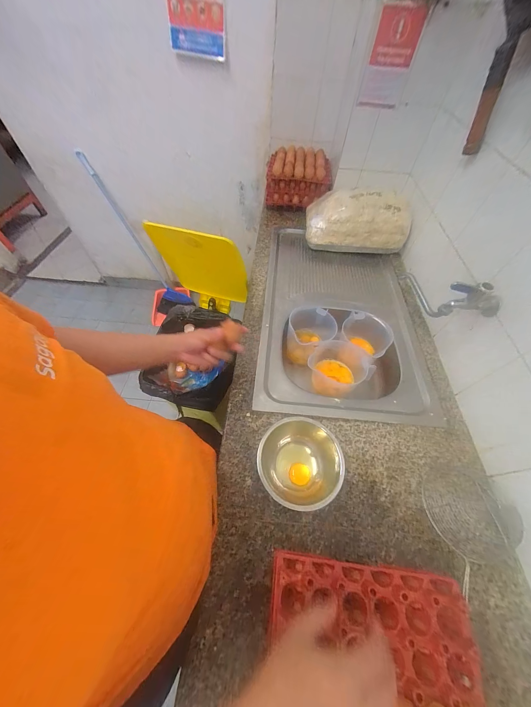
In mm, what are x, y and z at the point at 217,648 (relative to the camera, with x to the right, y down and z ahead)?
(-77, 480, 395)

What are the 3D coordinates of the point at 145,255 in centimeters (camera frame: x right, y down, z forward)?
(-87.9, -71.7, 178.5)

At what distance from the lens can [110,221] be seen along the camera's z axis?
1.60m

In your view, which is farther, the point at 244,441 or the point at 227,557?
the point at 244,441

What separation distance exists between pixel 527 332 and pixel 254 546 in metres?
0.73

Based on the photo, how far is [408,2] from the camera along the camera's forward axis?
2.359 ft

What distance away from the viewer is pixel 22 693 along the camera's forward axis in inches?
5.17

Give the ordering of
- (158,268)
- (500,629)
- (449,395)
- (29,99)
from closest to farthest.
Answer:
1. (500,629)
2. (449,395)
3. (29,99)
4. (158,268)

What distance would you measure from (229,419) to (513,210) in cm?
100.7

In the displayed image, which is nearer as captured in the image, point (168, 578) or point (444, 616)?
point (168, 578)

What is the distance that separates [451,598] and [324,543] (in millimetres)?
200

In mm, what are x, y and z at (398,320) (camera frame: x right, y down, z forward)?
(446, -111, 817)

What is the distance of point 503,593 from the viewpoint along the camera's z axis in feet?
1.47

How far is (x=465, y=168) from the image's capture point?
0.72 m

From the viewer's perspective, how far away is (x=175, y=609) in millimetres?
309

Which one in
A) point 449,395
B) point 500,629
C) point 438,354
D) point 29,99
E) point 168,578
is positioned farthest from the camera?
point 29,99

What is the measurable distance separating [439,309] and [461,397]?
251 millimetres

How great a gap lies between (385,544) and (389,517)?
49 mm

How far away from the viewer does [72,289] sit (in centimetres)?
201.1

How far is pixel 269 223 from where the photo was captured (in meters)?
1.15

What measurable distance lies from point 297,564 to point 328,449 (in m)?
0.19

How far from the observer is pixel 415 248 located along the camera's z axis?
0.96 m

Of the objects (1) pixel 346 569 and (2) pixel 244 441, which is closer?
(1) pixel 346 569
